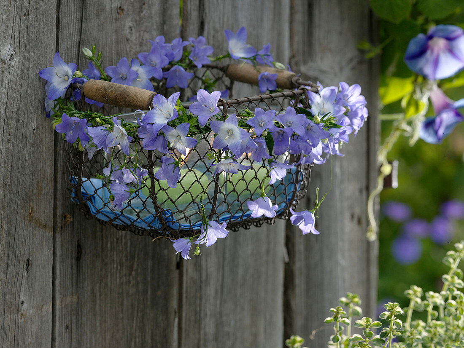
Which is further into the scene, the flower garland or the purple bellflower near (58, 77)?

the purple bellflower

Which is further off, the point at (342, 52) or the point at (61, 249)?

the point at (342, 52)

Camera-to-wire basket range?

54.8 centimeters

